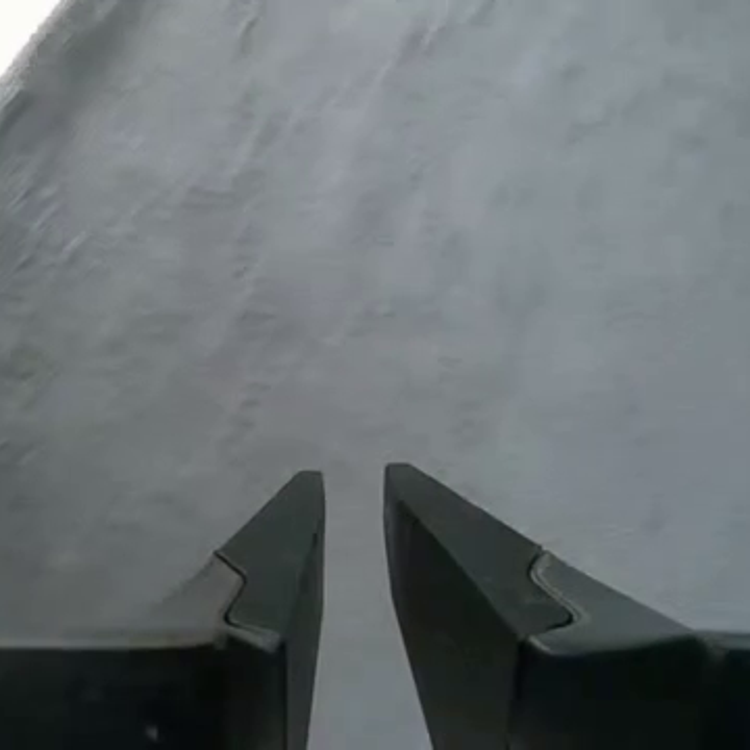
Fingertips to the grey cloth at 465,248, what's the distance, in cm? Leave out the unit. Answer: 14.6
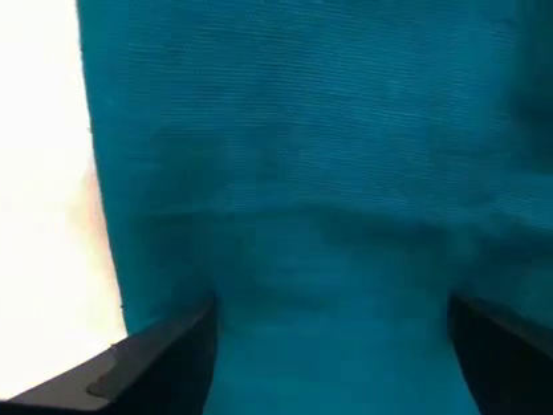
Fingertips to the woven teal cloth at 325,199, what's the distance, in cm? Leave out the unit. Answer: 3.1
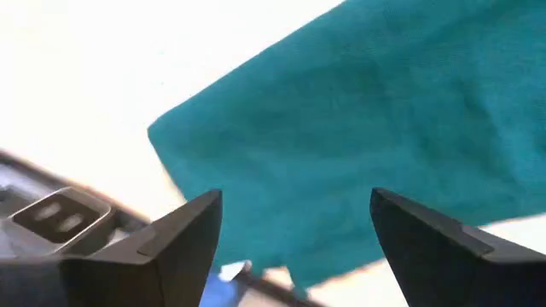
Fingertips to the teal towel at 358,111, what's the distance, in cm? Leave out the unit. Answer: 6.0
